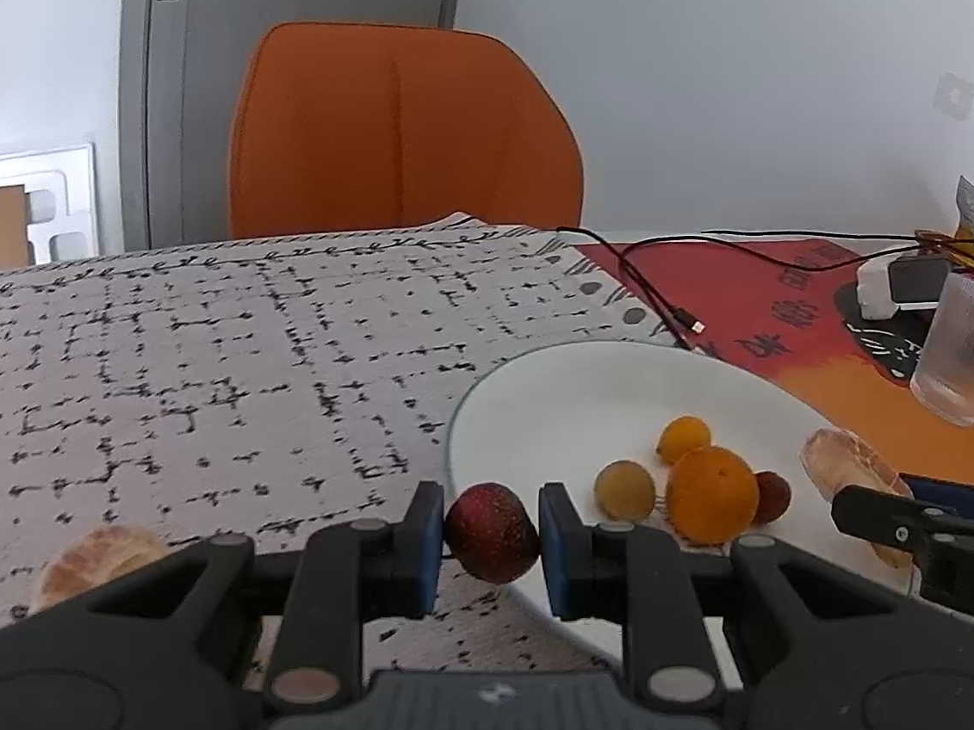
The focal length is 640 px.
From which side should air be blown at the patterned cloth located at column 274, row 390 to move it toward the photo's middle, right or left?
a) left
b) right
a
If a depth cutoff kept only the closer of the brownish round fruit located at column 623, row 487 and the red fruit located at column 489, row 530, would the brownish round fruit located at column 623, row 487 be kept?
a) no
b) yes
a
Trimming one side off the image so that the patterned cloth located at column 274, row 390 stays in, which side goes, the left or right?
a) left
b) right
b
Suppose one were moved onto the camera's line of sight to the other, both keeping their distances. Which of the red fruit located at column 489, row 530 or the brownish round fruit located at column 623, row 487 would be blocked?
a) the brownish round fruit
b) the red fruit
a
